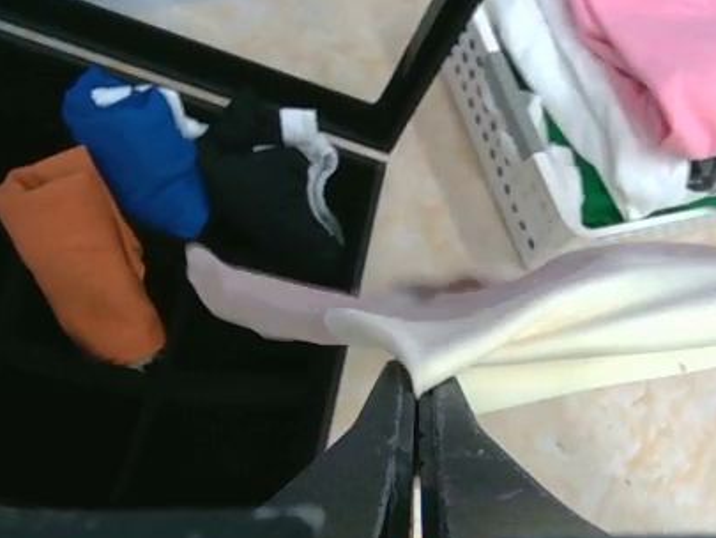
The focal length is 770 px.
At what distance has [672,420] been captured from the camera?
0.542 metres

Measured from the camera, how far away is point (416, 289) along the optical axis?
524 mm

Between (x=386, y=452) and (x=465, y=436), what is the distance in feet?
0.042

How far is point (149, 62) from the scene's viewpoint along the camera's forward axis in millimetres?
442

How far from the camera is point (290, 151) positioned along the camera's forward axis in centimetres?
43.7

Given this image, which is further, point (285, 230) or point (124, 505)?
point (285, 230)

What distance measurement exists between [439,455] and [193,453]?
0.336m

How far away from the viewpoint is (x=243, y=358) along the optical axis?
0.432 meters

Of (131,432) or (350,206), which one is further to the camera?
(350,206)

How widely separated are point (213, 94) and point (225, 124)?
0.074 feet

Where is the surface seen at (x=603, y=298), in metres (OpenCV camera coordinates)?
(0.052, 0.006, 0.156)

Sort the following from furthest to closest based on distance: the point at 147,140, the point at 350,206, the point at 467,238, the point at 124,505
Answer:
1. the point at 467,238
2. the point at 350,206
3. the point at 147,140
4. the point at 124,505

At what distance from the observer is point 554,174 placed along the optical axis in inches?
19.55

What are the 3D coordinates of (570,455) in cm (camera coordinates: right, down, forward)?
(14.5, 12.7, 51.0)

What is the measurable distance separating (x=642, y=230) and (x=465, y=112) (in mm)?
159

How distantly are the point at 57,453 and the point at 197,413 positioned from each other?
0.070 meters

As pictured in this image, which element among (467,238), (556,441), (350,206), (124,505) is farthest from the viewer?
(467,238)

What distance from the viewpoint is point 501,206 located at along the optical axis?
0.564m

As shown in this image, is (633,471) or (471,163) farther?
(471,163)

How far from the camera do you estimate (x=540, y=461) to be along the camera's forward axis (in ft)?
1.646

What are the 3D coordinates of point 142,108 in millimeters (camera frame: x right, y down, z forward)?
(-113, -84, 415)

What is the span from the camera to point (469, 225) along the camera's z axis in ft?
1.828

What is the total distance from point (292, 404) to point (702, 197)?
0.989 feet
